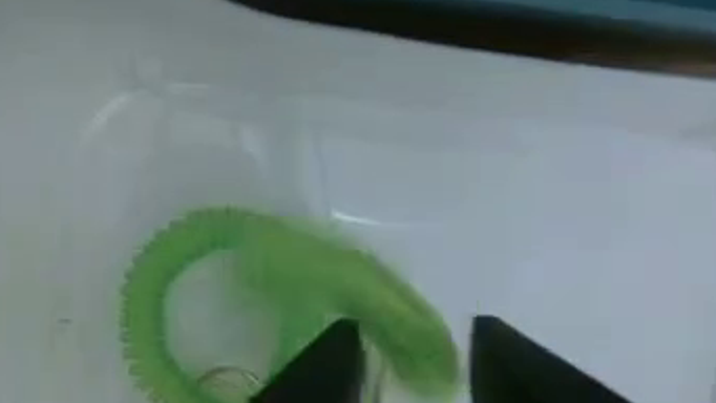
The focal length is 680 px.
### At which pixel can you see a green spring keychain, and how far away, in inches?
(290, 322), 6 in

